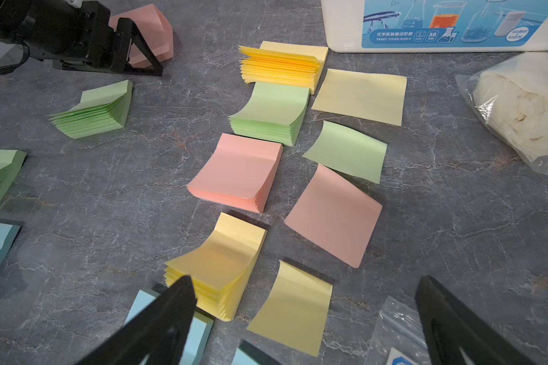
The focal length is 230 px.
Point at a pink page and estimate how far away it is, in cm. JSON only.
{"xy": [333, 215], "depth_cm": 22.0}
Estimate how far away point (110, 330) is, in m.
0.218
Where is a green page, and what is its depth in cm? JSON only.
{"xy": [351, 153], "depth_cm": 24.6}
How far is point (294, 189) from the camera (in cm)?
25.0
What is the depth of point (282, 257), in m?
0.223
